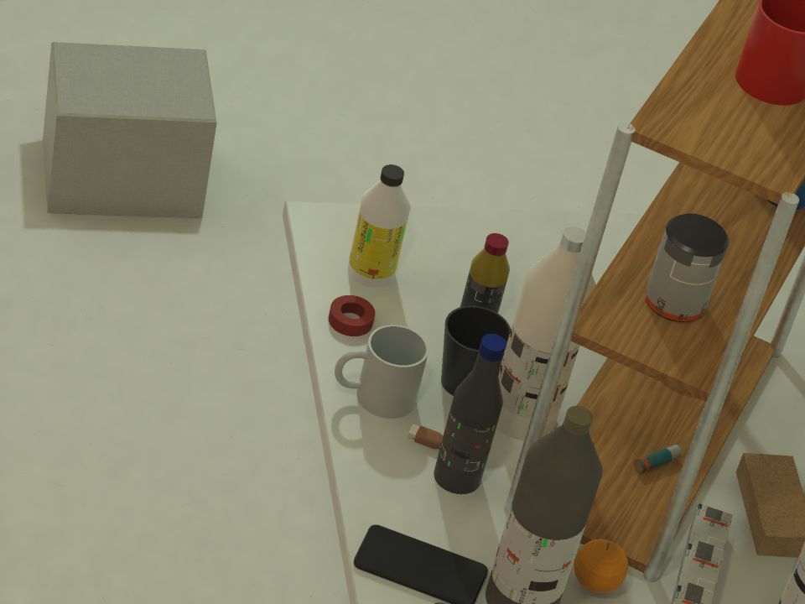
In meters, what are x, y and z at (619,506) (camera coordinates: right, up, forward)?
(0.269, -0.254, 2.875)

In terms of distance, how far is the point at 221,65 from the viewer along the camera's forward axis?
4.67 meters

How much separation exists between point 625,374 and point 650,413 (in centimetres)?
7.3

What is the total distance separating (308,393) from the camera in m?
4.01

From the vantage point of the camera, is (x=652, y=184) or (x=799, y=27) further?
(x=652, y=184)

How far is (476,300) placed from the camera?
3.05 m

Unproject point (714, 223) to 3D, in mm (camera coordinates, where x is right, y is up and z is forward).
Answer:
(359, 90, 2668)

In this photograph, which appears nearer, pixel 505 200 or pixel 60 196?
pixel 60 196

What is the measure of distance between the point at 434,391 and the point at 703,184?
0.43 metres

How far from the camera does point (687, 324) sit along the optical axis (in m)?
2.70

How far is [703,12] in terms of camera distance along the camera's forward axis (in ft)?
16.83

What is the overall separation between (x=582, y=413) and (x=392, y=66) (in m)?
2.31

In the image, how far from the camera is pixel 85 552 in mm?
3659

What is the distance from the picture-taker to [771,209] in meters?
2.89

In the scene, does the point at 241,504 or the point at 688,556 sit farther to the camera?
the point at 241,504

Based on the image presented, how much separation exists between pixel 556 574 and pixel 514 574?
48 mm

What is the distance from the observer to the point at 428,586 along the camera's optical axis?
2729 millimetres

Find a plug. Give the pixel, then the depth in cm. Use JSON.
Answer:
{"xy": [425, 436], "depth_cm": 290.5}
